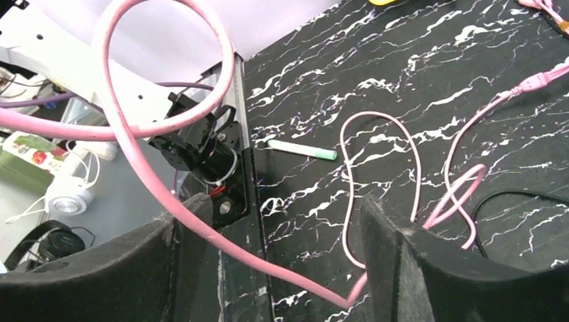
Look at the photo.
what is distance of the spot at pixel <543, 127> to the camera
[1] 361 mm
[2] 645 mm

1

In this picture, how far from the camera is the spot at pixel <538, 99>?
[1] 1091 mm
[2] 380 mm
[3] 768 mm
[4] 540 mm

2

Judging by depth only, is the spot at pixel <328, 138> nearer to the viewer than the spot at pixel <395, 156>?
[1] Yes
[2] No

2

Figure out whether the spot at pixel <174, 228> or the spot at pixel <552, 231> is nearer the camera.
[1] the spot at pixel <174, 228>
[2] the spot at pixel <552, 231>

1

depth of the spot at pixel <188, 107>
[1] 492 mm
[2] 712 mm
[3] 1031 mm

1

